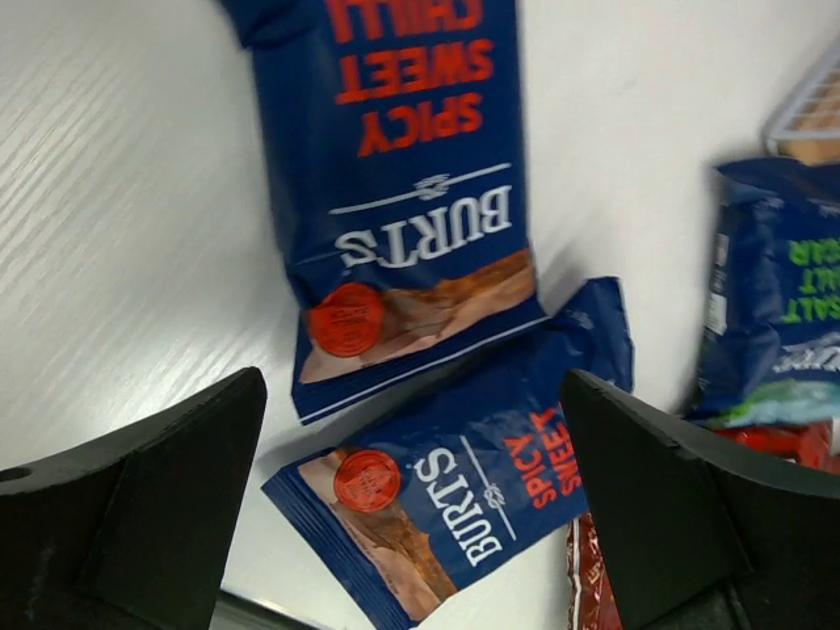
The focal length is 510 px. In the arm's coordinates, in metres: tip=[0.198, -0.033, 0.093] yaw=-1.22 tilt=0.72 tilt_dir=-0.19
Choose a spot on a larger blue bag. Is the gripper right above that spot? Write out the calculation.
Larger blue bag: pixel (771, 347)
Where the gripper would land: (360, 338)
Error right in the picture ≈ 0.248 m
Error up in the picture ≈ -0.033 m
Picture right, in the arm's axes = (cos(yaw), sin(yaw)) = (cos(-1.22), sin(-1.22)) = (0.344, -0.939)
Picture up, in the arm's axes = (-sin(yaw), cos(yaw)) = (0.939, 0.344)
Move = error right · picture right + error up · picture up = 0.248 · (0.344, -0.939) + (-0.033) · (0.939, 0.344) = (0.054, -0.244) m
Goal = tip + move = (0.198, -0.033) + (0.054, -0.244) = (0.252, -0.277) m
Distance to move = √(0.054² + (-0.244)²) = 0.250 m
Lined up (within 0.02 m)? 0.250 ≥ 0.02, so no
